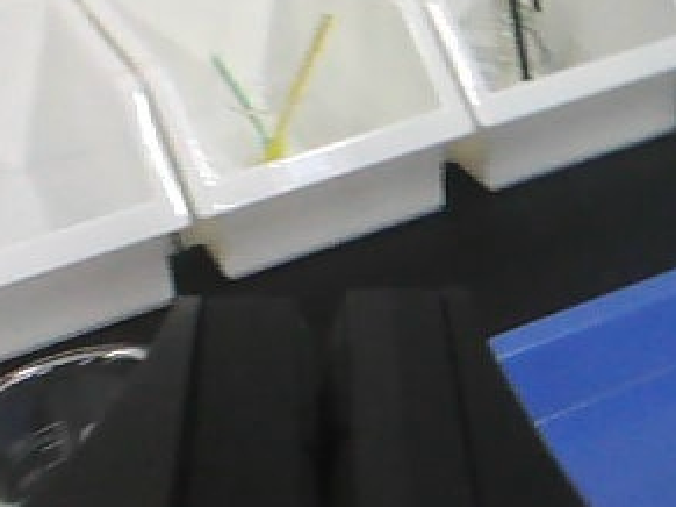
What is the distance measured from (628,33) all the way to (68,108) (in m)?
0.342

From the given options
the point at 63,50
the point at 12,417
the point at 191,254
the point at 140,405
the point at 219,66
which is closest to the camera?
the point at 140,405

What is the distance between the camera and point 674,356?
0.494 m

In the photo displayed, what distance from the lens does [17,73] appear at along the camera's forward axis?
705 mm

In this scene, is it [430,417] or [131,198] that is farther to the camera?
[131,198]

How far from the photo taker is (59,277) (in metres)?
0.547

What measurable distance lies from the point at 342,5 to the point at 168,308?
0.209 metres

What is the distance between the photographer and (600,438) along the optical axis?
46.7 centimetres

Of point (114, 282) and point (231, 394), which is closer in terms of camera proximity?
point (231, 394)

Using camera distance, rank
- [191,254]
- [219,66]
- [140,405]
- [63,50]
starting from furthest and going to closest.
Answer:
[219,66] > [63,50] > [191,254] > [140,405]

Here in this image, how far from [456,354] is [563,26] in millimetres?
663

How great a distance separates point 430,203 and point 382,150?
6.6cm

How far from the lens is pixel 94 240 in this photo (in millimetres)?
534

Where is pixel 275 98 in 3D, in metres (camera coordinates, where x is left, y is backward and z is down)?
(0.042, -0.757, -0.102)

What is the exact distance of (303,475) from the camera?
0.325 ft

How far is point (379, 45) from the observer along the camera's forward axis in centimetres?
63.1

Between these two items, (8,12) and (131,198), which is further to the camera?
(8,12)

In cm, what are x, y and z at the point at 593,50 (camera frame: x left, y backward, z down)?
(-16.3, -72.2, -12.9)

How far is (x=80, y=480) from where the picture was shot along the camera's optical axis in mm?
91

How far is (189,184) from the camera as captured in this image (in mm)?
549

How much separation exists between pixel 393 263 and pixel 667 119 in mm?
203

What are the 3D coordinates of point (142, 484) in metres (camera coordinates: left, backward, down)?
(0.015, -0.091, 0.018)

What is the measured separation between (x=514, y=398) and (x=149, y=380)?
3.3 cm
